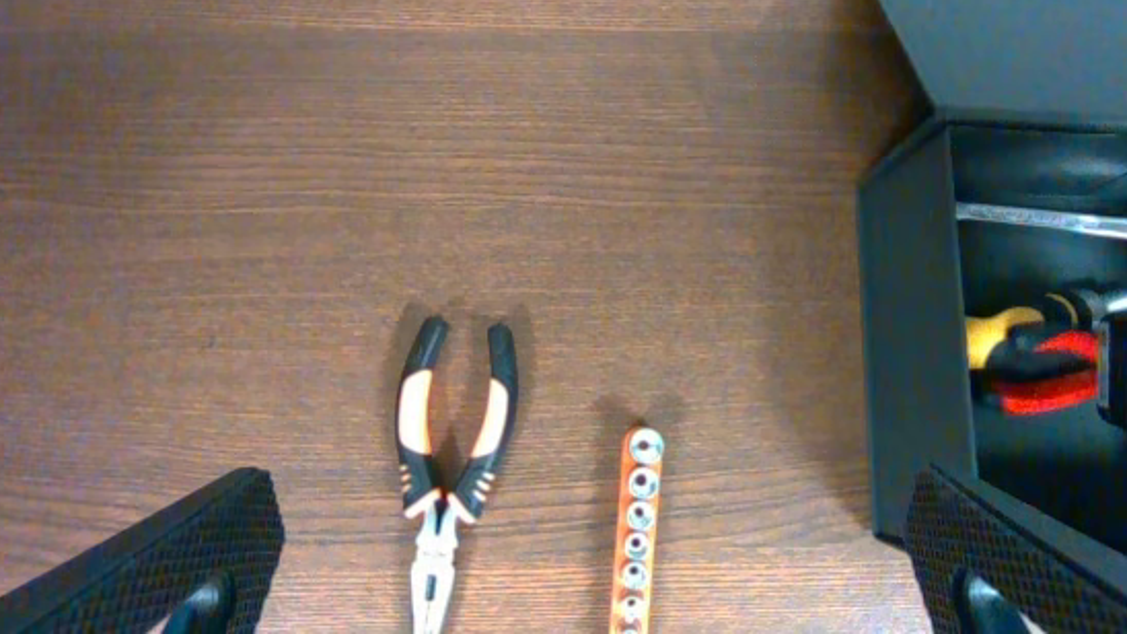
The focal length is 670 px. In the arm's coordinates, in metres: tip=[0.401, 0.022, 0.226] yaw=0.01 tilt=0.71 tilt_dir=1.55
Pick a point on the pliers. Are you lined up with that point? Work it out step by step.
Pliers: pixel (447, 507)
Going straight down, the gripper lands at: (581, 454)
Gap right in the picture ≈ -0.061 m
Gap up in the picture ≈ -0.023 m
Picture right, in the arm's axes = (cos(yaw), sin(yaw)) = (cos(0.01), sin(0.01)) = (1.000, 0.010)
Picture up, in the arm's axes = (-sin(yaw), cos(yaw)) = (-0.010, 1.000)
Move = gap right * picture right + gap up * picture up = -0.061 * (1.000, 0.010) + (-0.023) * (-0.010, 1.000) = (-0.061, -0.024) m
Goal = tip + move = (0.401, 0.022) + (-0.061, -0.024) = (0.340, -0.002) m
Distance to move = sqrt((-0.061)^2 + (-0.024)^2) = 0.066 m
Lined up (within 0.02 m)? 0.066 >= 0.02, so no
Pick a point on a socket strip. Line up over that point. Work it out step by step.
Socket strip: pixel (644, 445)
Going straight down, the gripper lands at: (581, 454)
Gap right in the picture ≈ 0.029 m
Gap up in the picture ≈ 0.005 m
Picture right, in the arm's axes = (cos(yaw), sin(yaw)) = (cos(0.01), sin(0.01)) = (1.000, 0.010)
Picture up, in the arm's axes = (-sin(yaw), cos(yaw)) = (-0.010, 1.000)
Move = gap right * picture right + gap up * picture up = 0.029 * (1.000, 0.010) + 0.005 * (-0.010, 1.000) = (0.029, 0.005) m
Goal = tip + move = (0.401, 0.022) + (0.029, 0.005) = (0.430, 0.027) m
Distance to move = sqrt(0.029^2 + 0.005^2) = 0.029 m
Lined up to begin with (within 0.02 m)? 0.029 >= 0.02, so no
